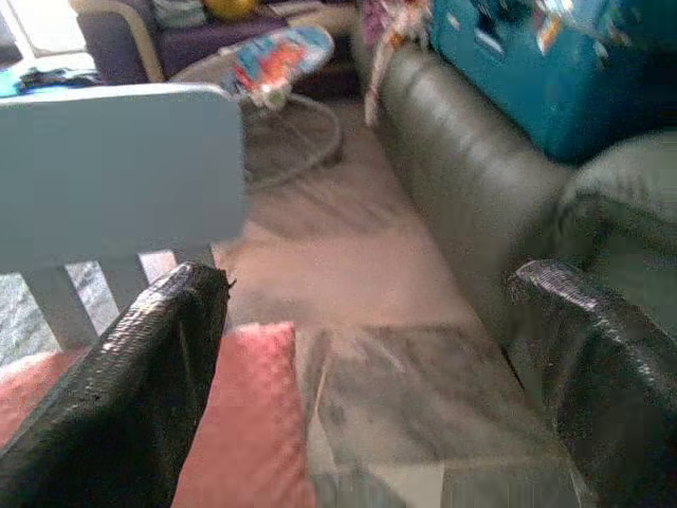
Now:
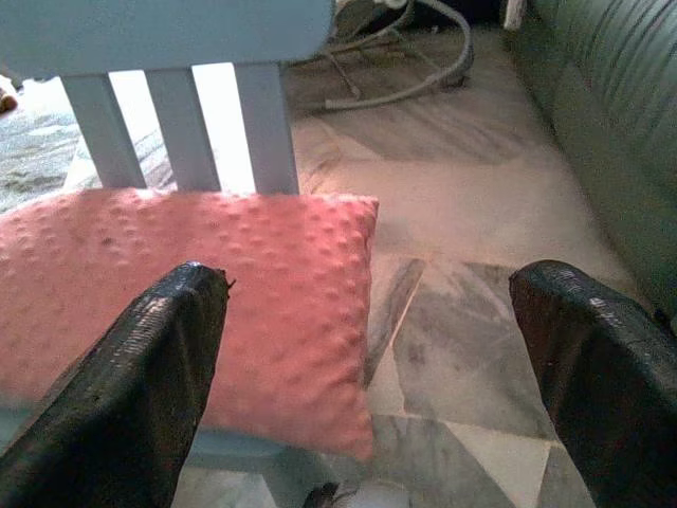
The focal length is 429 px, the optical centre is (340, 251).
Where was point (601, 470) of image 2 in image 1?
on the gripper
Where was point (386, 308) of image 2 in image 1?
[307, 379]
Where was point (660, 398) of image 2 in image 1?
on the gripper
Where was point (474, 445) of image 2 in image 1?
[391, 480]
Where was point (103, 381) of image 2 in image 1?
on the gripper
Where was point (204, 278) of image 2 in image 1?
on the gripper
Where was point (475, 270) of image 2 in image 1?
[372, 333]
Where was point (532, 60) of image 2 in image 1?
[390, 147]
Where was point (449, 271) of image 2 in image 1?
[352, 337]
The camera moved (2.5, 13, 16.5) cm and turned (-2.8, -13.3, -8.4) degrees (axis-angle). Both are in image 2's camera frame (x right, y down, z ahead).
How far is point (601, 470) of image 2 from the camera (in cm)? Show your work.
Same point in image 1: it moves with the camera, so can't triangulate
Depth ≈ 7.1 cm
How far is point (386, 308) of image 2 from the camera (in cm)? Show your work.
Same point in image 1: (307, 379)
Lens distortion: small
Without the rotation = (307, 379) rotated by (2.8, 13.3, 8.4) degrees = (390, 358)
Shift in y = 358 − 308 = 50 px
Pixels from centre = 358 − 251 = 107 px
Depth = (focal length × move down − pixels from centre × move ahead) / shift = (429 × 13 − 107 × 16.5) / 50 = (5577 − 1765.5) / 50 = 3811.5 / 50 = 76.2 cm
